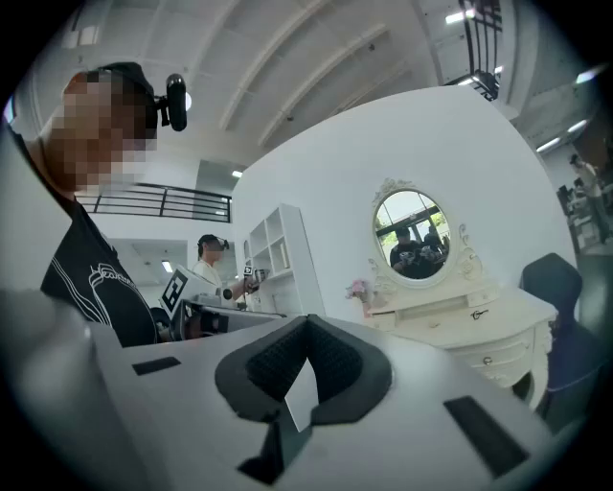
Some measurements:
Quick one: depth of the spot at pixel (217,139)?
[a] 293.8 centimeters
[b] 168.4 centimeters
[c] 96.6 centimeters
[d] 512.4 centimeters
a
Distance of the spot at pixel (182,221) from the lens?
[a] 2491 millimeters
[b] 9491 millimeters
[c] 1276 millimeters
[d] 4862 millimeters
a
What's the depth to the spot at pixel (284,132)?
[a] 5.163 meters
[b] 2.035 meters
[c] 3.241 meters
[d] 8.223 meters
c
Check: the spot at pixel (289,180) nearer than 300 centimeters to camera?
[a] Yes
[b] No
a
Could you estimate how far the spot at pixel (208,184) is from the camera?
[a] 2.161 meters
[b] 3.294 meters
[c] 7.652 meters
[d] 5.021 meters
b
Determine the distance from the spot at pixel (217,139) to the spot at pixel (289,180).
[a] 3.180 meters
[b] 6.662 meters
a
